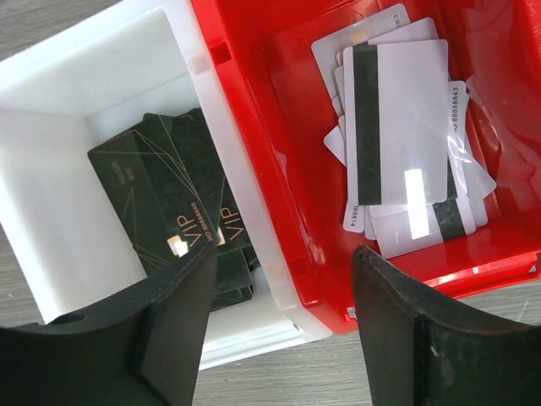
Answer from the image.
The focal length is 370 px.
1. Check whether the distance from the camera to the point at [360, 31] is below 10 centimetres.
No.
2. Tell me the distance from the camera to the point at [451, 53]. [centimeters]
19.0
3. Which is farther away in this picture, the point at [42, 200] or the point at [479, 297]?
point at [479, 297]
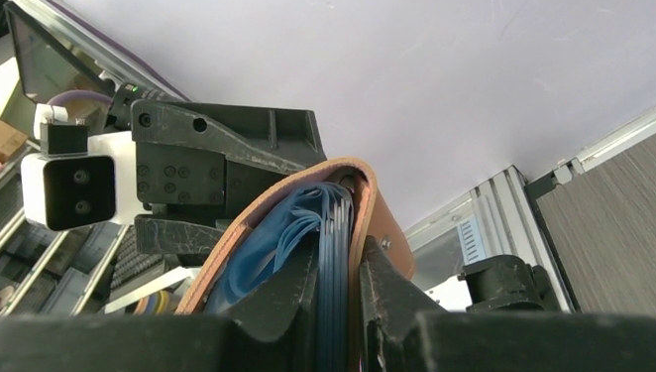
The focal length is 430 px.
4. Check whether the distance from the camera to the point at [575, 233] is below 30 centimetres.
No.
5. Tell me the distance from the camera to the point at [641, 54]. [centimeters]
58.4
6. Which is farther away in this picture, the point at [61, 33] or the point at [148, 126]?
point at [61, 33]
